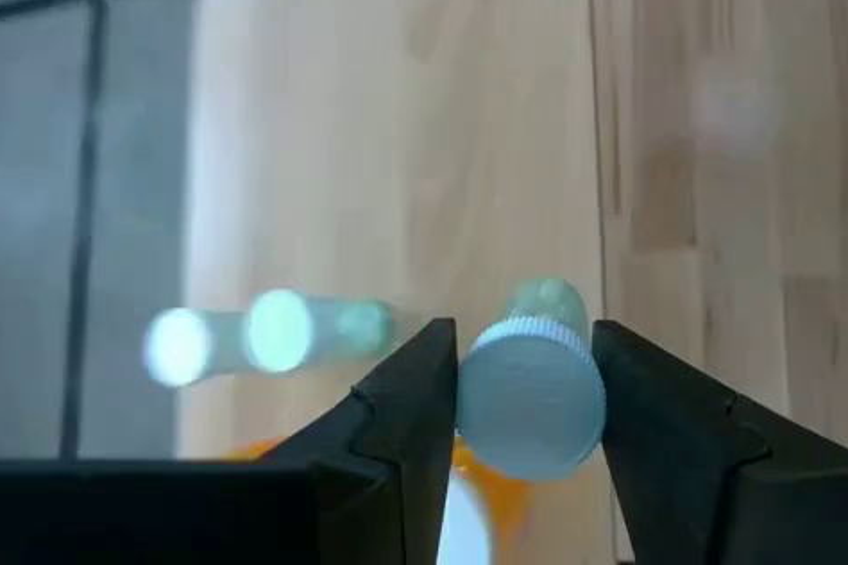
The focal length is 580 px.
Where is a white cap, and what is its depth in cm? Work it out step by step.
Location: (532, 387)
Edges: (531, 317), (531, 478)
Size in the image = 478 - 317 = 161 px
Actual size: about 2.6 cm
Distance from the camera = focal length * actual size / size in the image = 580 * 2.6 / 161 = 9.4 cm
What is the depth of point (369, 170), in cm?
24.7
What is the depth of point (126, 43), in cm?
163.2
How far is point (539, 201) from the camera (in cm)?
22.3
